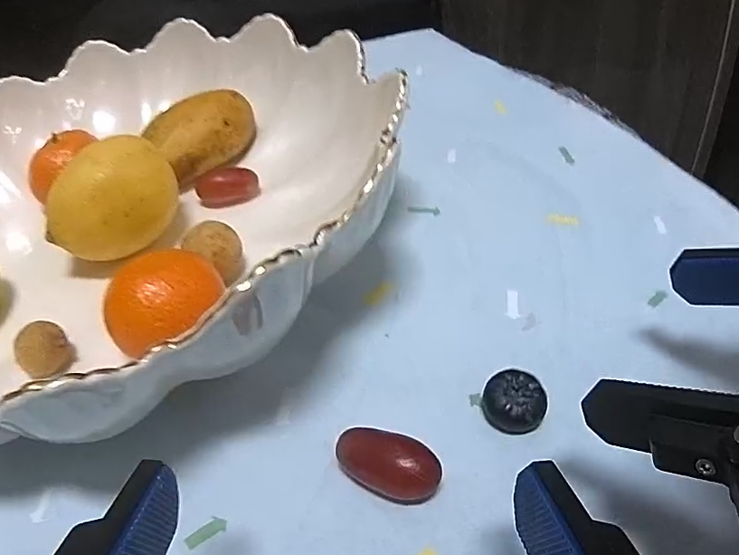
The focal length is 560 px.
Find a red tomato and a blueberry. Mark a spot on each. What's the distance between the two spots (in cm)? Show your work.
Red tomato: at (388, 465), depth: about 16.0 cm
Blueberry: at (515, 400), depth: about 17.3 cm
Offset across the image: about 4.5 cm
Depth offset = 17.3 - 16.0 = 1.3 cm
Total distance = sqrt(offset across the image^2 + depth offset^2) = sqrt(4.5^2 + 1.3^2) = 4.7 cm
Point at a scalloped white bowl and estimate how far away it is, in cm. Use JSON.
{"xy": [352, 97], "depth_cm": 24.6}
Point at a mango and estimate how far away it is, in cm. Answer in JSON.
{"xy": [203, 133], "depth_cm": 26.6}
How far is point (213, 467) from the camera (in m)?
0.178
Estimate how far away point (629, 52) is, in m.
0.461
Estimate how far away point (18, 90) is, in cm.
28.5
